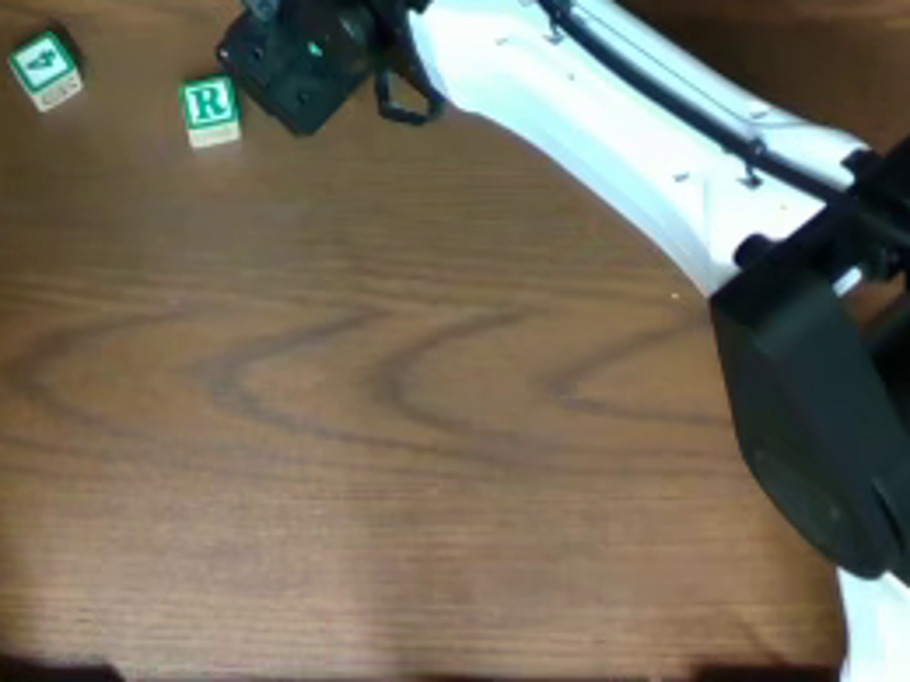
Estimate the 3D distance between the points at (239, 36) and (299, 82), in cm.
3.7
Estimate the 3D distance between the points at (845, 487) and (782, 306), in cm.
6.4
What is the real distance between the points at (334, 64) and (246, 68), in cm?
5.3
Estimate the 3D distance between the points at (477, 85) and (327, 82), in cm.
19.8
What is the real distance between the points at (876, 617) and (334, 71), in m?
0.34
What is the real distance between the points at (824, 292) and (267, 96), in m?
0.36
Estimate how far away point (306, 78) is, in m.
0.79
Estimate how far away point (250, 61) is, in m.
0.79
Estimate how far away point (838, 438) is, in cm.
48.2
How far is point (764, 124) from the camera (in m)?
0.52
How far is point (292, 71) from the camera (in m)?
0.79
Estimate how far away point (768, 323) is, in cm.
46.9
